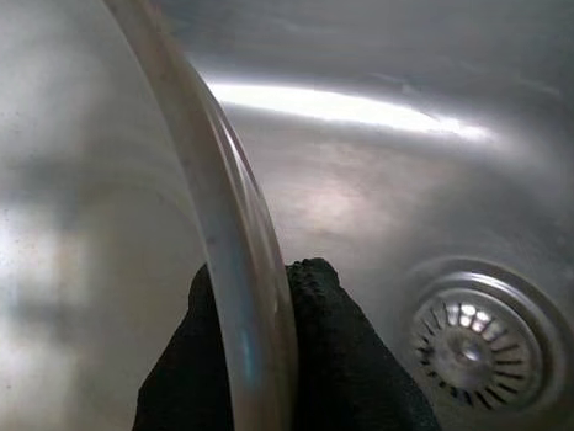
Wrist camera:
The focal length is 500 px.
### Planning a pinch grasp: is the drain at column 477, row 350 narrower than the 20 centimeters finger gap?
yep

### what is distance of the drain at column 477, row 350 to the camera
about 29.1 centimeters

